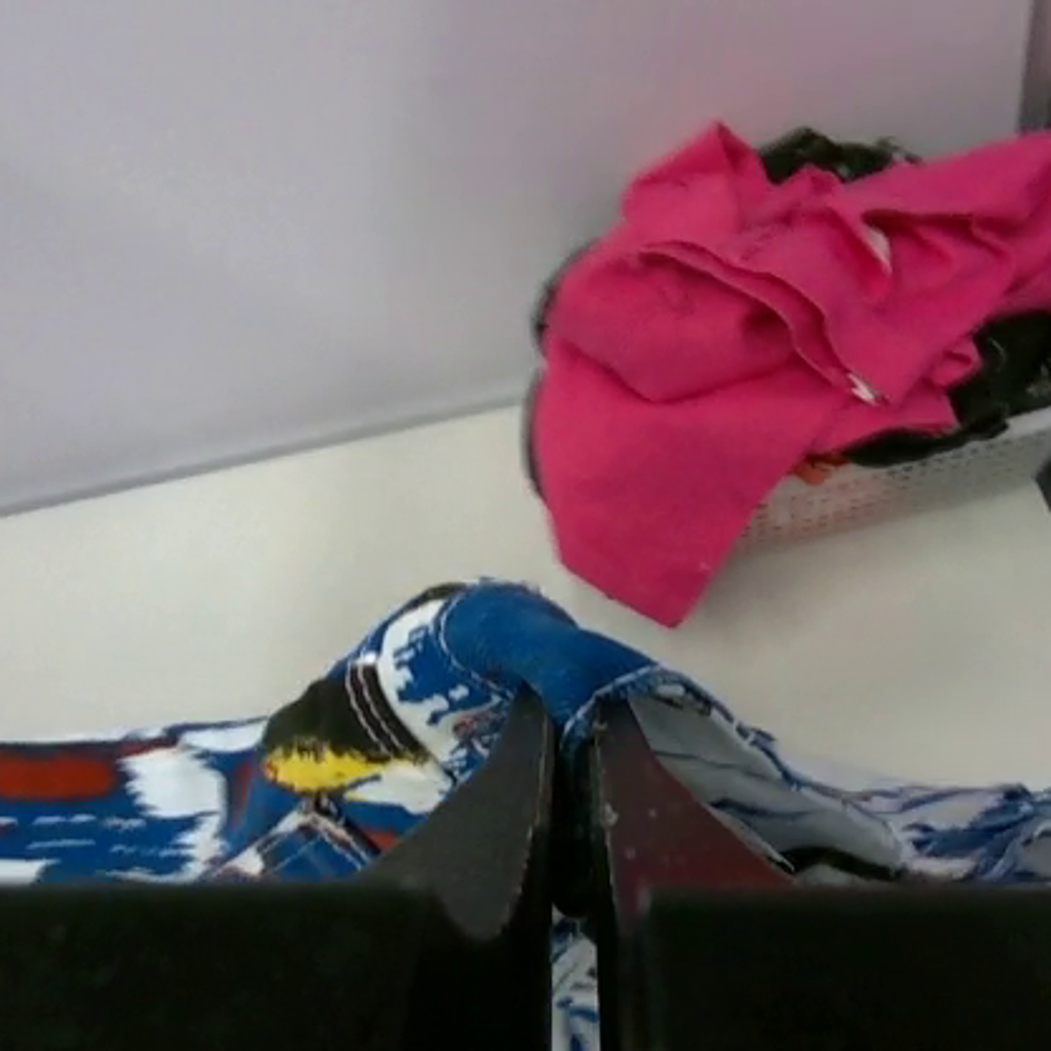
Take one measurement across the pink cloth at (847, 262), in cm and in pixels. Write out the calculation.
Real size ≈ 35.4 cm
Endpoints: (542, 484), (1022, 137)
Apparent size = √((1022 - 542)² + (484 - 137)²) = 592 px
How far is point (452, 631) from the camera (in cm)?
15.8
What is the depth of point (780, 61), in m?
0.672
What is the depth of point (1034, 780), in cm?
55.6
